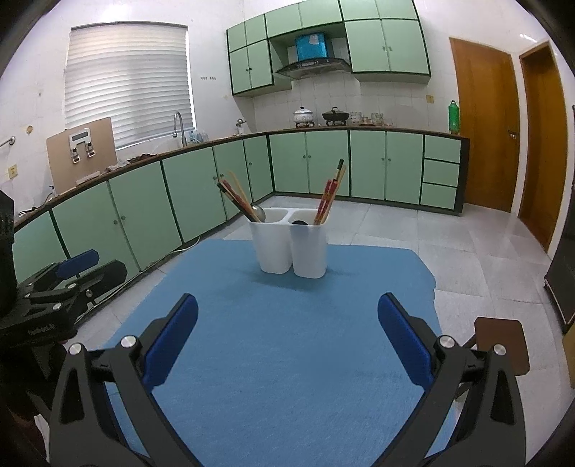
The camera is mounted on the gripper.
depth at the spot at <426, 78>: 1.37 meters
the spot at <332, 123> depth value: 2.15 meters
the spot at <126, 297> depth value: 1.14 meters
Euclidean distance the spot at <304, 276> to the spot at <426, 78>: 2.23 meters
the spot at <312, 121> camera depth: 2.28 meters
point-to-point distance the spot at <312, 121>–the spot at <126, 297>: 2.47 meters
